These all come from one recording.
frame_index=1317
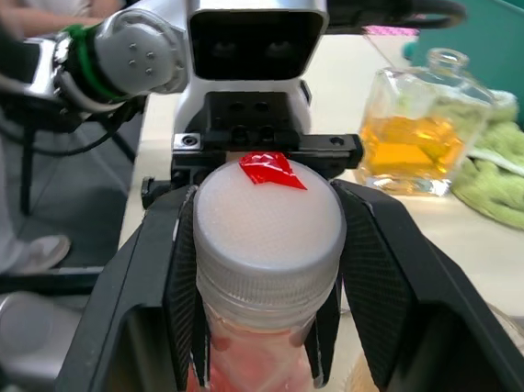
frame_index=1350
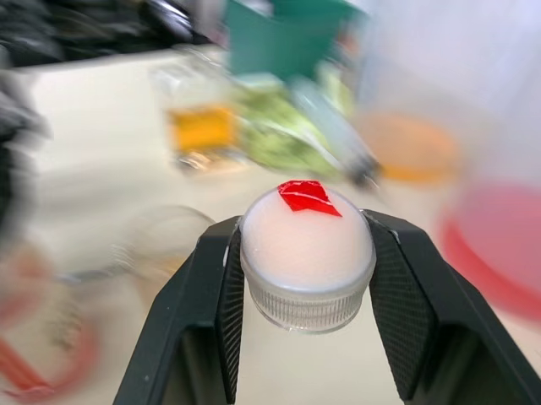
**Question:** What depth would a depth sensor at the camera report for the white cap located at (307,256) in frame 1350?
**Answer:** Roughly 7.6 centimetres.

